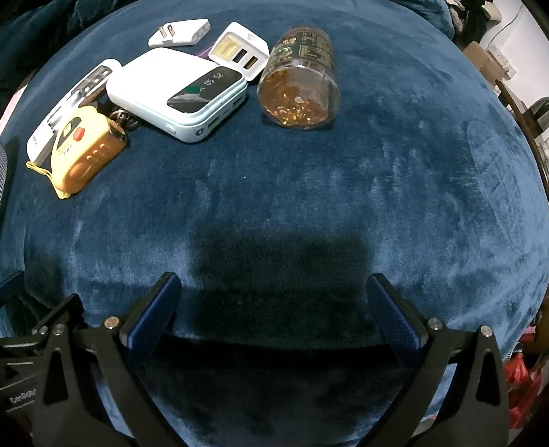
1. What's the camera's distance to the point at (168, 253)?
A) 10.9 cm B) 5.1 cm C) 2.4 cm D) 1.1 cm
A) 10.9 cm
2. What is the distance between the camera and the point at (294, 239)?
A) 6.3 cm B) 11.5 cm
B) 11.5 cm
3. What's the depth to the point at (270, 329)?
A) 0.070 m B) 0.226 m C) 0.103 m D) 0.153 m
C) 0.103 m
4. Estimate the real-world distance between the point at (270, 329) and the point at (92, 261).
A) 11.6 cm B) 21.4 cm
A) 11.6 cm
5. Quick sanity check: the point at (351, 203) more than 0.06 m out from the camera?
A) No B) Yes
B) Yes
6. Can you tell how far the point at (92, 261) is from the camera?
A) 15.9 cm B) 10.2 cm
B) 10.2 cm
